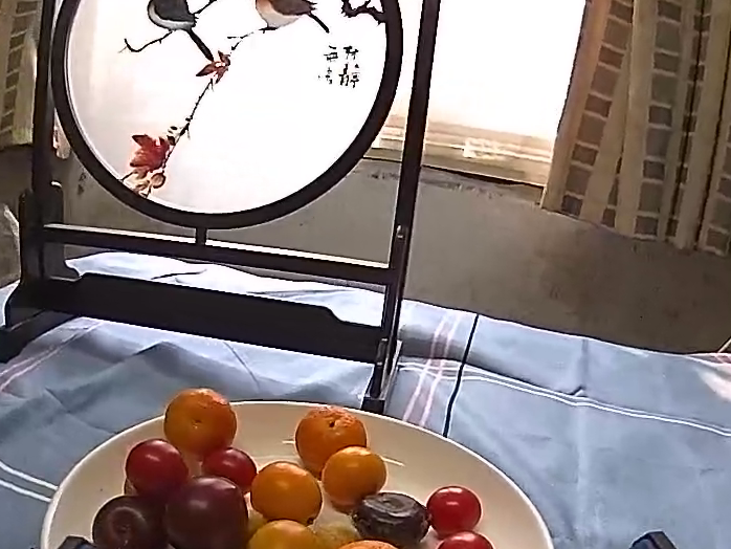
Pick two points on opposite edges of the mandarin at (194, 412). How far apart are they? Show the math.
Real size ~ 4.0 cm
Endpoints: (183, 391), (214, 450)
Size in the image = sqrt((214 - 183)**2 + (450 - 391)**2) = 67 px
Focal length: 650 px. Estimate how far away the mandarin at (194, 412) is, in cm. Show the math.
Depth = focal length * real size / size in the image = 650 * 4.0 / 67 = 38.8 cm
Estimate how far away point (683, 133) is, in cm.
88.3
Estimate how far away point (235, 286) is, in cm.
73.3
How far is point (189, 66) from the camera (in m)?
0.474
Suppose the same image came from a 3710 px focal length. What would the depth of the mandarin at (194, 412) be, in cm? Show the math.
Depth = focal length * real size / size in the image = 3710 * 4.0 / 67 = 221.5 cm
